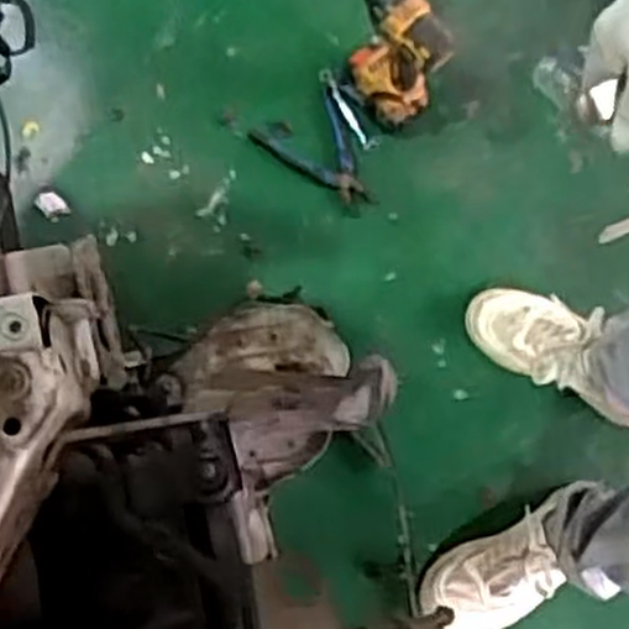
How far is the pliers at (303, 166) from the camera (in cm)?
139.1
